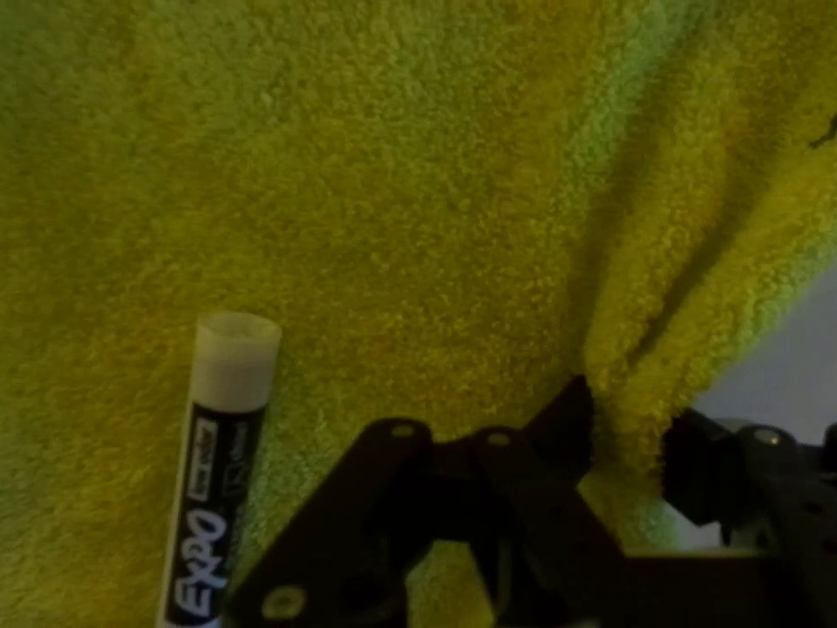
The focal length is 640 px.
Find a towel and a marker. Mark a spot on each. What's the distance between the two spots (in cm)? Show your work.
Towel: pixel (521, 194), depth ≈ 15.1 cm
Marker: pixel (238, 337), depth ≈ 15.3 cm
Gap across the image ≈ 7.5 cm
Depth gap = 15.3 - 15.1 = 0.2 cm
Distance = √(gap across the image² + depth gap²) = √(7.5² + 0.2²) = 7.5 cm
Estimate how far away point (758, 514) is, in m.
0.096
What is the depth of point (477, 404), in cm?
16.7
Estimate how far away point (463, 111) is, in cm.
14.7
